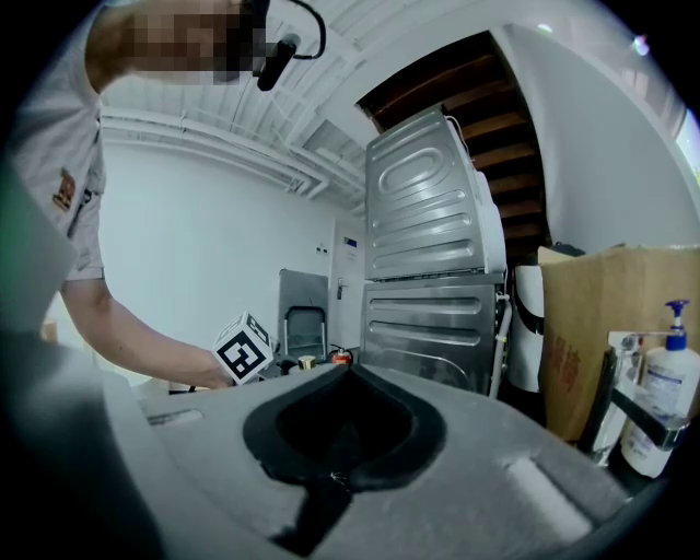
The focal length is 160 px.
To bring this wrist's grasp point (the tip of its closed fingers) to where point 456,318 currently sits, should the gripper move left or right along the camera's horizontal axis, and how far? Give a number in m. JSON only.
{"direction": "right", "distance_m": 0.325}

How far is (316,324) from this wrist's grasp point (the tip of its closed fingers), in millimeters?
2015

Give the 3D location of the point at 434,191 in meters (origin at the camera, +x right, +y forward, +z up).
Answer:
(0.307, 0.534, 0.325)

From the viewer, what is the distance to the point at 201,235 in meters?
1.350

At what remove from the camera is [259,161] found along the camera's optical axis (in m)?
1.508

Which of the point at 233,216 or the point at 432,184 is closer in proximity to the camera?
the point at 432,184

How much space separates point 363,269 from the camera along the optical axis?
2.907m

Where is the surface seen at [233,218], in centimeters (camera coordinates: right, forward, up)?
(-134.5, 158.3, 69.9)

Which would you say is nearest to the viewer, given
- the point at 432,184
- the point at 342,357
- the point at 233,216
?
the point at 432,184

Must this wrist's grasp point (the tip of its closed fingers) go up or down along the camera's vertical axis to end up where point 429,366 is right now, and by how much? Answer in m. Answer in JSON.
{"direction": "down", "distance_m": 0.238}

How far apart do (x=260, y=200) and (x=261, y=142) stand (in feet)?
2.431

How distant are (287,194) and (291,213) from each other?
0.301 m

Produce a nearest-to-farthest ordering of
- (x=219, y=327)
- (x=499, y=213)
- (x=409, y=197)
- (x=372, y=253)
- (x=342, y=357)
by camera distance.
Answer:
(x=499, y=213), (x=409, y=197), (x=372, y=253), (x=342, y=357), (x=219, y=327)

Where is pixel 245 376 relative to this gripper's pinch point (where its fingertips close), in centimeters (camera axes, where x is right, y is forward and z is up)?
(-13.4, 7.3, -7.6)

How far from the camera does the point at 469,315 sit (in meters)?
0.421

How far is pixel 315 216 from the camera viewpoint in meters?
2.333

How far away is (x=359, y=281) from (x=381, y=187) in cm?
214.2

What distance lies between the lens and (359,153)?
178.5 centimetres

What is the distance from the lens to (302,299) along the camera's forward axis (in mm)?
1886

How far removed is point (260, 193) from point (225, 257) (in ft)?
3.054

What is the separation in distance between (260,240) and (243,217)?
0.344m

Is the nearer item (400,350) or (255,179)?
(400,350)

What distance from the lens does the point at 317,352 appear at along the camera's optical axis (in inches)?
77.62

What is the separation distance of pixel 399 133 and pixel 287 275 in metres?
1.632

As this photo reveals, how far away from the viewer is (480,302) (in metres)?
0.404

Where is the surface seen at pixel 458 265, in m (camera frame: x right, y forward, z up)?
(0.332, 0.461, 0.045)

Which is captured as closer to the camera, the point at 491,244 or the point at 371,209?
the point at 491,244
